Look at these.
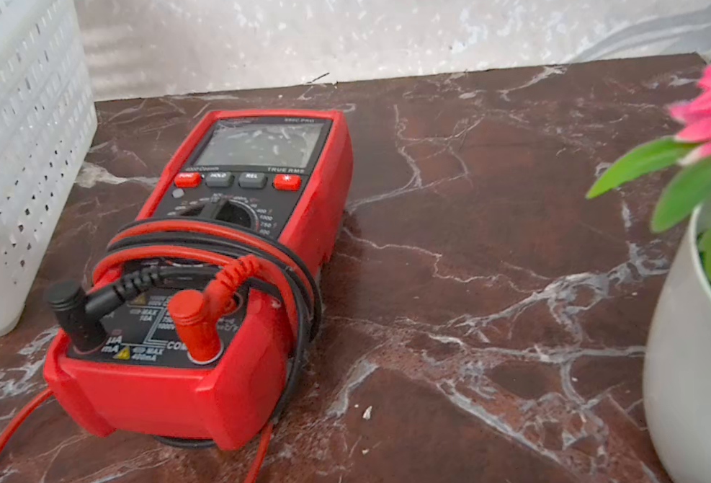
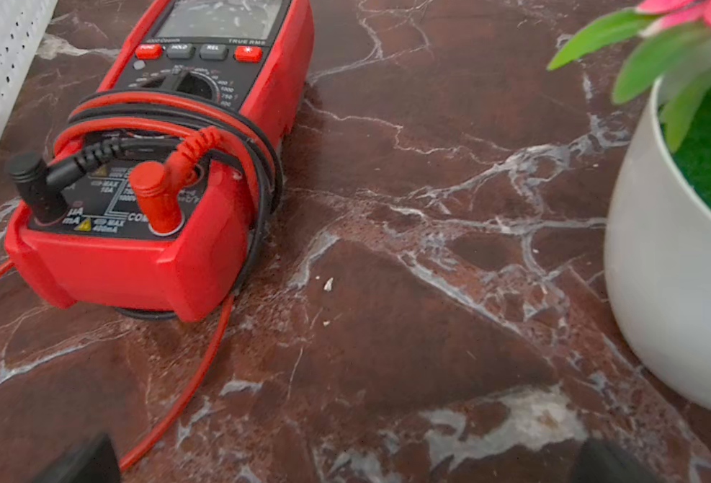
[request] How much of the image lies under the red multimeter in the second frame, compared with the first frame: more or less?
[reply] More
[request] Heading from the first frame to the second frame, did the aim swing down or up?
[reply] Down
